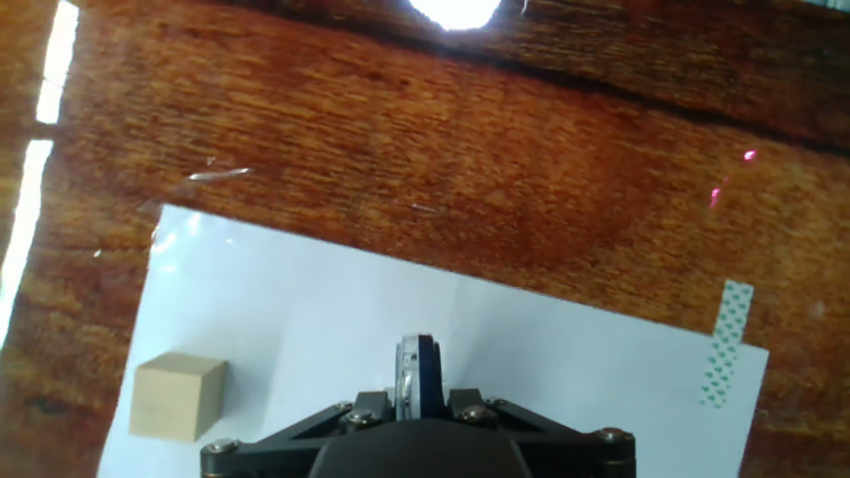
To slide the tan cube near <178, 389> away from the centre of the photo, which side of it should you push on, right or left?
right
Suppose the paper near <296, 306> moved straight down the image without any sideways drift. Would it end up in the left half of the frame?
yes
